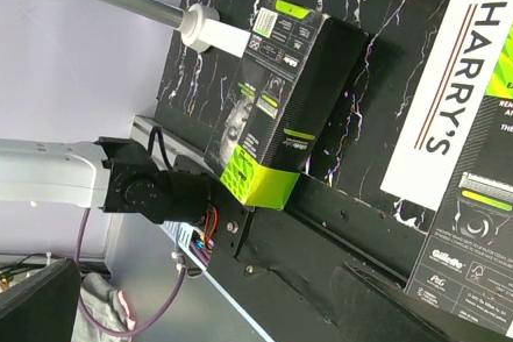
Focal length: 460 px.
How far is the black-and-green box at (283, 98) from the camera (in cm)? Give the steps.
Real size ≈ 17.8 cm
Edge pixels: (245, 204), (316, 12)
Size in the image = sqrt((316 - 245)^2 + (204 - 12)^2) = 205 px
Depth = focal length * real size / size in the image = 460 * 17.8 / 205 = 39.9 cm
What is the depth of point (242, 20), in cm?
56.1
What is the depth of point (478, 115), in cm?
25.3
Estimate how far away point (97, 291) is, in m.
0.812
